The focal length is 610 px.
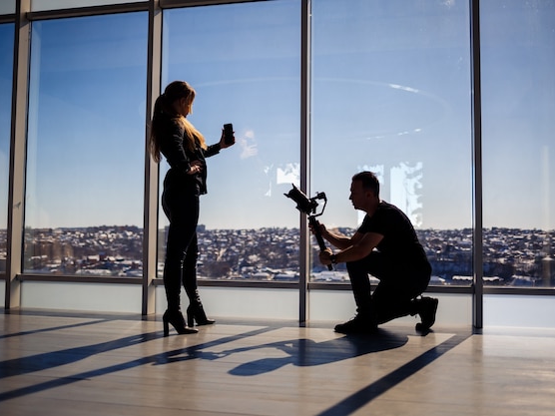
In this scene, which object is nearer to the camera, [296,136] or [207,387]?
[207,387]

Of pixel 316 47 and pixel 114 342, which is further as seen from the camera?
pixel 316 47

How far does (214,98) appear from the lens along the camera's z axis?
4.46 meters

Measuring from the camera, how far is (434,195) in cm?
403

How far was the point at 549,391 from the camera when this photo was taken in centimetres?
213

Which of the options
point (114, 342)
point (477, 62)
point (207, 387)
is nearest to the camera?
point (207, 387)

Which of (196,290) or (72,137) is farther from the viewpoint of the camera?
(72,137)

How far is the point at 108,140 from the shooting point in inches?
183

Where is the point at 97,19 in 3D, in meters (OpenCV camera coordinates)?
(-1.40, -1.46, 4.75)

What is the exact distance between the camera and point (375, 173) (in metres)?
4.10

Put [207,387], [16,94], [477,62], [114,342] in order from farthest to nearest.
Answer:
[16,94]
[477,62]
[114,342]
[207,387]

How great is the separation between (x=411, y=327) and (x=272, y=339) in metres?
0.96

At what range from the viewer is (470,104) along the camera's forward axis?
4028 millimetres

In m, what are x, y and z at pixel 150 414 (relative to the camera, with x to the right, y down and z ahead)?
(-0.37, 0.61, 1.80)

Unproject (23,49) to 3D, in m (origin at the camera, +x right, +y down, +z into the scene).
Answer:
(-1.98, -1.24, 4.78)

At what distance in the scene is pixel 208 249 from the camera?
4409 mm

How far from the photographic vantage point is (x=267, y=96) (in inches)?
171

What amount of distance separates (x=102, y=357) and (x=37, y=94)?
291 centimetres

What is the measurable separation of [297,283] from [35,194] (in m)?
2.21

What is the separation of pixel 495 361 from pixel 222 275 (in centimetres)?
219

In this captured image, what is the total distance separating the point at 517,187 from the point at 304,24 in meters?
1.79

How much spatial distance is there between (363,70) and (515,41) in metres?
0.99

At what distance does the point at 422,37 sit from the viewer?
4.12m
